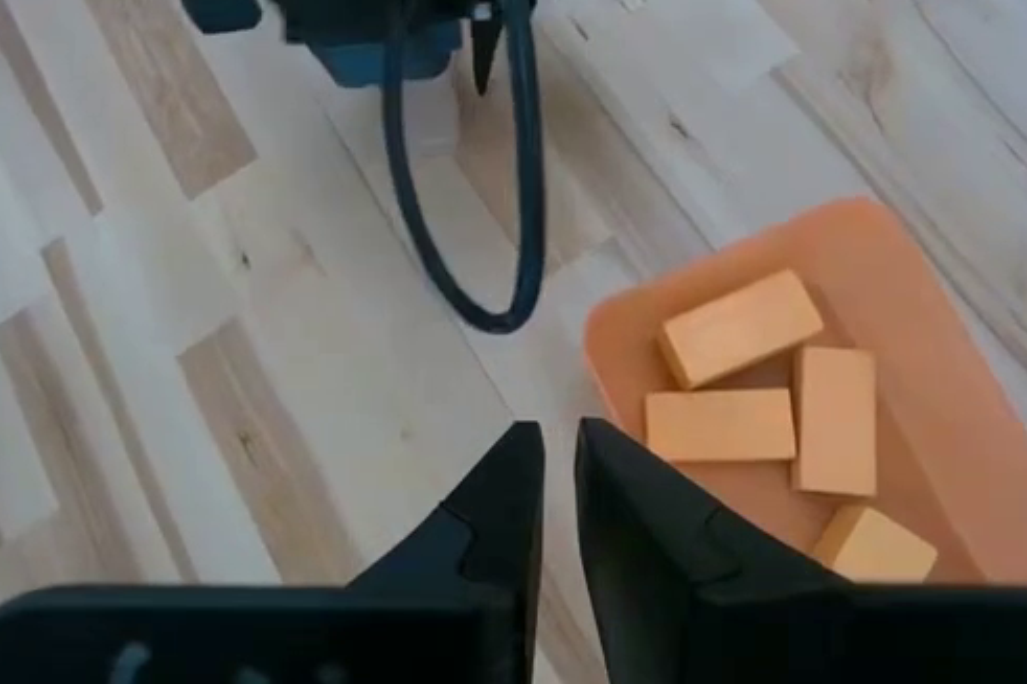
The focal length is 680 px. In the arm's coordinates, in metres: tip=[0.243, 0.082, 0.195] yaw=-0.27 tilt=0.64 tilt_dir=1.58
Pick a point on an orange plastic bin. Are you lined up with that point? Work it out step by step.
Orange plastic bin: pixel (961, 406)
Going straight down, the gripper lands at: (612, 488)
Gap right in the picture ≈ 0.152 m
Gap up in the picture ≈ 0.034 m
Picture right, in the arm's axes = (cos(yaw), sin(yaw)) = (cos(-0.27), sin(-0.27)) = (0.964, -0.267)
Picture up, in the arm's axes = (-sin(yaw), cos(yaw)) = (0.267, 0.964)
Move = gap right × picture right + gap up × picture up = 0.152 × (0.964, -0.267) + 0.034 × (0.267, 0.964) = (0.156, -0.008) m
New position = tip + move = (0.243, 0.082) + (0.156, -0.008) = (0.399, 0.074) m
Distance to move = √(0.156² + (-0.008)²) = 0.156 m
Lined up (within 0.02 m)? 0.156 ≥ 0.02, so no
